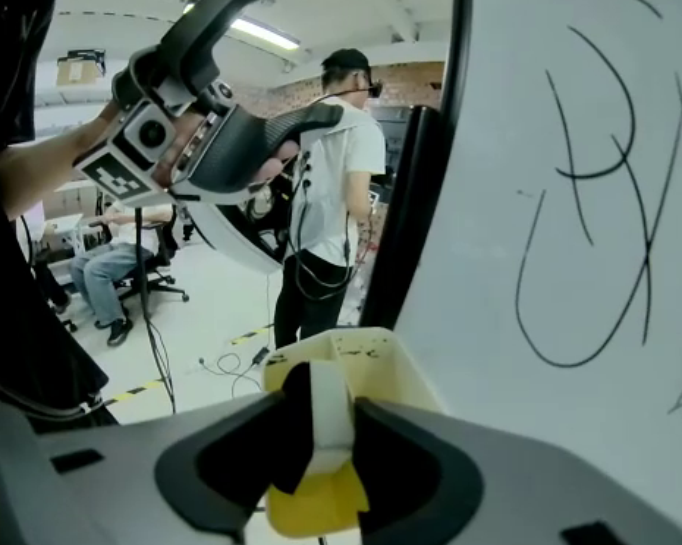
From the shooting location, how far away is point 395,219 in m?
0.154

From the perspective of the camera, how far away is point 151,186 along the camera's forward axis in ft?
0.378

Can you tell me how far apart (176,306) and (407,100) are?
126.46 inches

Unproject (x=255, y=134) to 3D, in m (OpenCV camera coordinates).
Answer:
(-0.064, -0.109, 0.150)

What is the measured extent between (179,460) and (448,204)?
171mm

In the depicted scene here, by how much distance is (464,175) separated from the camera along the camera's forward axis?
11.6 centimetres

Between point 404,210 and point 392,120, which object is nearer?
point 404,210

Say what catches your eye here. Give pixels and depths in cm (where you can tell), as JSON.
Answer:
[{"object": "pale yellow whiteboard box", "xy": [370, 352]}, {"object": "eraser", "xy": [324, 416], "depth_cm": 9.6}]

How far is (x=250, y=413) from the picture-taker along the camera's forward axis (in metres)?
0.076

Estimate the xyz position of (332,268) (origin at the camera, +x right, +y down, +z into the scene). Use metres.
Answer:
(-0.032, -0.014, 0.800)

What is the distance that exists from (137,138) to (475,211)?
19.8 cm

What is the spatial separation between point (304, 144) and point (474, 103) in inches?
4.80

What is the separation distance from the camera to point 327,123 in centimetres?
14.8

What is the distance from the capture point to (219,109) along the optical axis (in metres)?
0.141

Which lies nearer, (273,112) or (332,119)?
(332,119)

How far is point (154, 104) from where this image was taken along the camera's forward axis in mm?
91

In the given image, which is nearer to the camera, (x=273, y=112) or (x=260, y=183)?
(x=260, y=183)

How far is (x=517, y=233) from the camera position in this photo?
0.279ft
